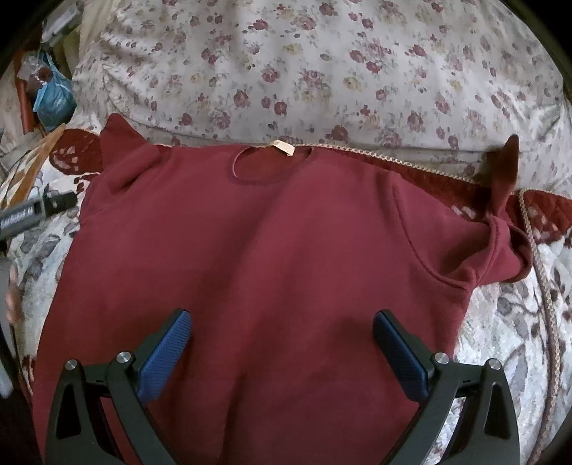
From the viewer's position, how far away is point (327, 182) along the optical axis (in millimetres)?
209

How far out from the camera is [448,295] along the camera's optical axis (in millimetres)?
105

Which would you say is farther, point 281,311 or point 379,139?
point 379,139

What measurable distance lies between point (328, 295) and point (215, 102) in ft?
1.103

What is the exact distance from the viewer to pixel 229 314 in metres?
0.113

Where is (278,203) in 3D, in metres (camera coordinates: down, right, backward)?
(-0.034, -0.003, -0.174)

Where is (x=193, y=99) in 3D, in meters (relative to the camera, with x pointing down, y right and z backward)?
(-0.252, -0.154, -0.293)

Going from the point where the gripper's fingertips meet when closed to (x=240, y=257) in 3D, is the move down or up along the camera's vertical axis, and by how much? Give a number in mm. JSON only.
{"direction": "up", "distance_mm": 30}

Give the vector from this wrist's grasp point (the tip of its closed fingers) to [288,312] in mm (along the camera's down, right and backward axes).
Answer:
(0, 2, 12)

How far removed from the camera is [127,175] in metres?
0.214

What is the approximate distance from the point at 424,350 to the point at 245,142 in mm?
345

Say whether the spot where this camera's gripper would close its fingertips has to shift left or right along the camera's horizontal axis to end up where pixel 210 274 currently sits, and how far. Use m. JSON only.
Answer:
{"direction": "left", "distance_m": 0.049}

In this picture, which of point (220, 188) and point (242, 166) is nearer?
point (220, 188)

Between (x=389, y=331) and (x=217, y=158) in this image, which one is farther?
(x=217, y=158)

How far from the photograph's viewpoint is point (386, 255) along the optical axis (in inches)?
5.72

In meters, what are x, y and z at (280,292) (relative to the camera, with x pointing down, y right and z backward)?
(0.027, -0.001, -0.125)

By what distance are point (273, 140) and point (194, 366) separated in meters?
0.308

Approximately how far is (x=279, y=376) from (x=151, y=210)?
178mm

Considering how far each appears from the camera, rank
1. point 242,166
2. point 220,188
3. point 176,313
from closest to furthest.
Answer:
point 176,313
point 220,188
point 242,166

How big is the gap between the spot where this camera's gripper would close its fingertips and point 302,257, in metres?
0.035

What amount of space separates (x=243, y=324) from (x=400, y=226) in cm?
14.3

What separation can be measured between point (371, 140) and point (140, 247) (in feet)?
1.005

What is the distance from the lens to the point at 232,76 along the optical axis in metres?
0.264

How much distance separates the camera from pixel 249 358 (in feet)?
0.325

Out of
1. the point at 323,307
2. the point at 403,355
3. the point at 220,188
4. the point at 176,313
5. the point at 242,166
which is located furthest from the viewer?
the point at 242,166

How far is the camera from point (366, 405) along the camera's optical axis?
0.268 feet

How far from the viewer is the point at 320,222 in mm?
168
